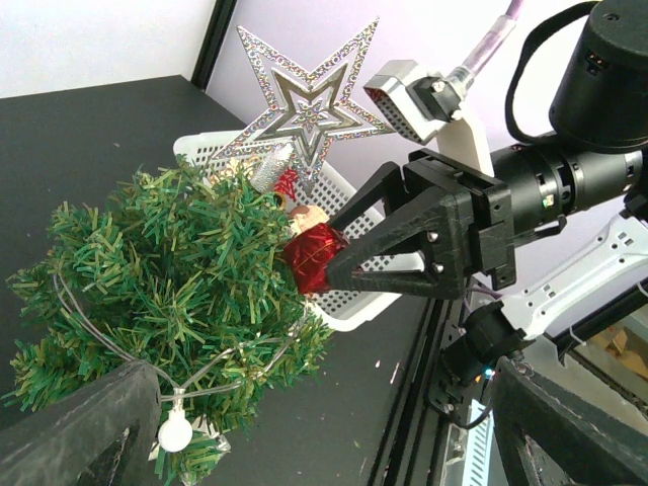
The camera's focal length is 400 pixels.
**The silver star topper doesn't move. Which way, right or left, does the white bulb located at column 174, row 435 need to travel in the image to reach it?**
Right

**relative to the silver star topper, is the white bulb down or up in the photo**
Down

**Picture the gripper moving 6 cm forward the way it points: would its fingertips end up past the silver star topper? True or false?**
False

